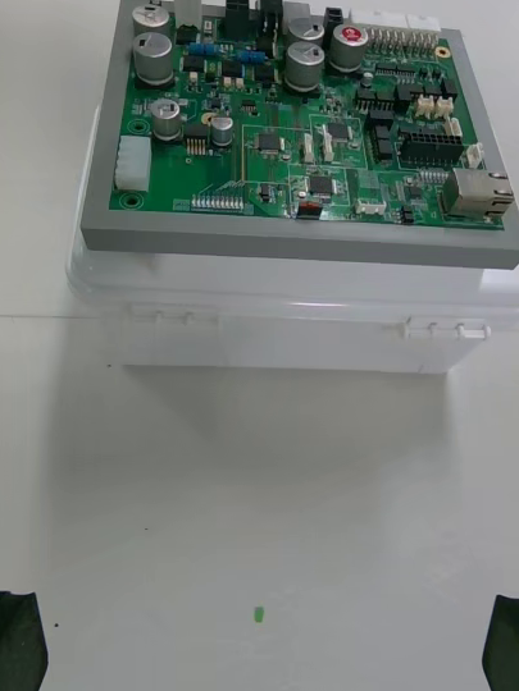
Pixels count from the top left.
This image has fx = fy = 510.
camera to the board at 306,140 distance pls
In centimetres, please. Just the number.
23.1
Camera distance of the spot at pixel 231,200 in centimetres? Just the number.
21.6
Which is closest to the camera between the spot at pixel 454,207 and the spot at pixel 103,663?
spot at pixel 454,207
Relative to the camera, is the spot at pixel 415,566 nearer than the spot at pixel 291,60? Write 1 for yes and 0 for no.
0
Would you say the spot at pixel 483,36 sits under 81 cm away from the camera? Write 1 for yes and 0 for no.
1
